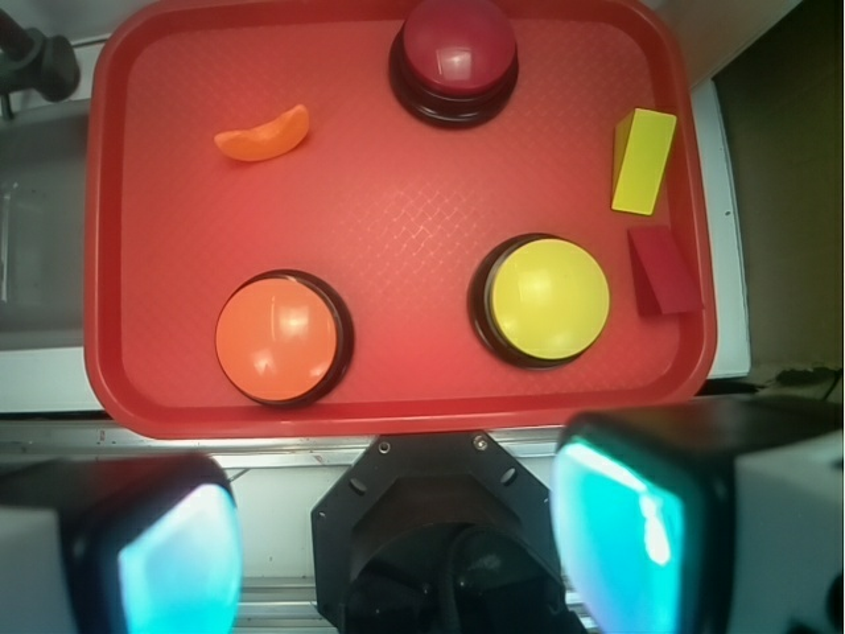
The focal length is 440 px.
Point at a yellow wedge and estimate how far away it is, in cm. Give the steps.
Location: (643, 161)
Edge pixels: (629, 211), (649, 111)
Size in pixels = √((649 − 629)² + (211 − 111)²) = 102 px
True size ≈ 6.6 cm
Distance from the camera = focal length × true size ÷ size in pixels = 440 × 6.6 ÷ 102 = 28.5 cm
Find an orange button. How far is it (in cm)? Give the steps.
Location: (277, 338)
Edge pixels: (233, 382), (318, 297)
Size in pixels = √((318 − 233)² + (382 − 297)²) = 120 px
True size ≈ 6.9 cm
Distance from the camera = focal length × true size ÷ size in pixels = 440 × 6.9 ÷ 120 = 25.3 cm
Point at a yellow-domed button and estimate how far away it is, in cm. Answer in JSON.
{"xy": [544, 300], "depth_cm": 25.0}
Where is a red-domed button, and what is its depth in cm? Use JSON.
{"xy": [456, 56], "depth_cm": 26.2}
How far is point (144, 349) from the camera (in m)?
0.279
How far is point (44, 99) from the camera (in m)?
0.290
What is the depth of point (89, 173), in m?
0.271
